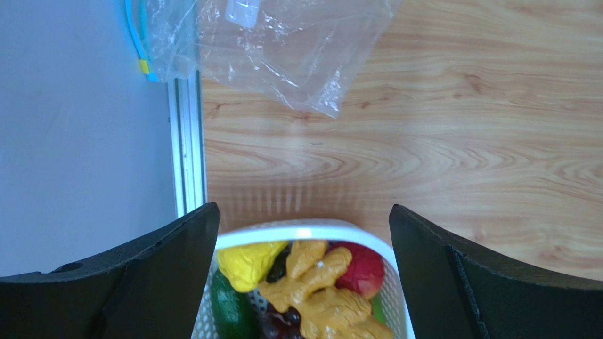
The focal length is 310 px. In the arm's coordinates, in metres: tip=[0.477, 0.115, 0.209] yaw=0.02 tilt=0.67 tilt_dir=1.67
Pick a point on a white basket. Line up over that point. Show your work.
White basket: pixel (331, 230)
Spot straight below the gripper: (317, 153)
Error right in the image ≈ 0.016 m
Error up in the image ≈ -0.055 m
Image right, in the arm's axes = (cos(yaw), sin(yaw)) = (cos(0.02), sin(0.02)) = (1.000, 0.020)
Image up, in the arm's axes = (-sin(yaw), cos(yaw)) = (-0.020, 1.000)
Move = error right * image right + error up * image up = 0.016 * (1.000, 0.020) + (-0.055) * (-0.020, 1.000) = (0.017, -0.055) m
Target = tip + move = (0.477, 0.115) + (0.017, -0.055) = (0.494, 0.060) m
Distance to move = sqrt(0.017^2 + (-0.055)^2) = 0.058 m
Lined up to begin with (within 0.02 m)? 0.058 >= 0.02, so no
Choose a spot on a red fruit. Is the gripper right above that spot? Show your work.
Red fruit: pixel (361, 279)
Spot straight below the gripper: (317, 153)
Error right in the image ≈ 0.047 m
Error up in the image ≈ -0.114 m
Image right, in the arm's axes = (cos(yaw), sin(yaw)) = (cos(0.02), sin(0.02)) = (1.000, 0.020)
Image up, in the arm's axes = (-sin(yaw), cos(yaw)) = (-0.020, 1.000)
Move = error right * image right + error up * image up = 0.047 * (1.000, 0.020) + (-0.114) * (-0.020, 1.000) = (0.049, -0.113) m
Target = tip + move = (0.477, 0.115) + (0.049, -0.113) = (0.526, 0.002) m
Distance to move = sqrt(0.049^2 + (-0.113)^2) = 0.123 m
Lined up (within 0.02 m)? 0.123 >= 0.02, so no
